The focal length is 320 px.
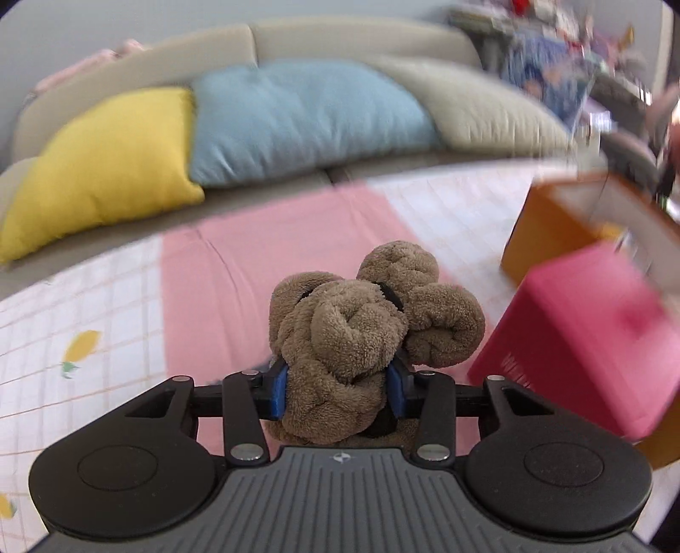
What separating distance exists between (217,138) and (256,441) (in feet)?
1.426

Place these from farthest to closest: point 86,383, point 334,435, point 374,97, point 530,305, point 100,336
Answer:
1. point 374,97
2. point 100,336
3. point 86,383
4. point 530,305
5. point 334,435

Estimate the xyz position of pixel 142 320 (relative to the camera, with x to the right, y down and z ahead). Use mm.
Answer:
(-201, 38, 274)

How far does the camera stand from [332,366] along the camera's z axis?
0.116m

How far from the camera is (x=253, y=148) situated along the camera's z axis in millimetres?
402

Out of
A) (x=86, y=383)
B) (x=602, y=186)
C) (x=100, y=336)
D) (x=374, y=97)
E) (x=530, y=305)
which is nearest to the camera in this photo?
(x=530, y=305)

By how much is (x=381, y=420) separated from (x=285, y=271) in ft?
0.723

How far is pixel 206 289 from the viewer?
0.304 m

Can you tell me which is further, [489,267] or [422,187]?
[422,187]

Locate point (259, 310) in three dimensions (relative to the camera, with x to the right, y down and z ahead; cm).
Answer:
(-7.6, 2.5, 28.8)

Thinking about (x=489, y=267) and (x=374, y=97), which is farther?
(x=374, y=97)

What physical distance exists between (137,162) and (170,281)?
201mm

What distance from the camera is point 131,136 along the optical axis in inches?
14.63

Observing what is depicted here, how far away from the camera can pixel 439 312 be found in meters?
0.135

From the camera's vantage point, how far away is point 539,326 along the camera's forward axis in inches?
5.93

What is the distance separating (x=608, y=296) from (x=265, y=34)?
1.158m

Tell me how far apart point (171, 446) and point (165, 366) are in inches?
8.81

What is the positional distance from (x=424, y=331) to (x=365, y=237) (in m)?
0.230

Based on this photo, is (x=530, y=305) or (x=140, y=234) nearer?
(x=530, y=305)

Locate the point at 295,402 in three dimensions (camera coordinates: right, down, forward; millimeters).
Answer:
(-18, 46, 115)

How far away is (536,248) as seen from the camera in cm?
26.6

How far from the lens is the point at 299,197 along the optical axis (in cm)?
41.4

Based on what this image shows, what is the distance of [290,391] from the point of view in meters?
0.116
